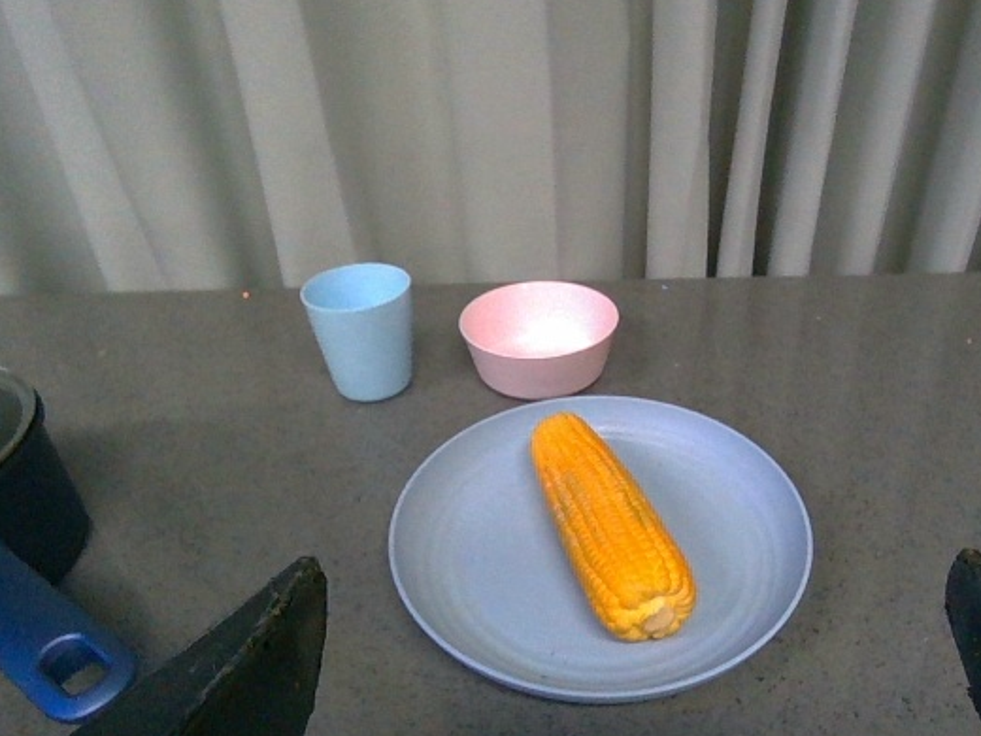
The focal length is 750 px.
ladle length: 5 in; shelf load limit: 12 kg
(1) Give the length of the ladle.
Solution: 5 in
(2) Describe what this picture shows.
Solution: An ear of corn rests on a plate on a dark speckled surface, with a blue cup and a pink bowl behind it, a dark container and a blue handle at the left, and a pale curtain in the background.
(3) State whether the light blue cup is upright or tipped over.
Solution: Upright
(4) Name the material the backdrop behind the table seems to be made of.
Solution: Fabric
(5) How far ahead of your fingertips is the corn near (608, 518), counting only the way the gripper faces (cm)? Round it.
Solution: Approx. 22 centimetres.
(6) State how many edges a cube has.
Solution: 12
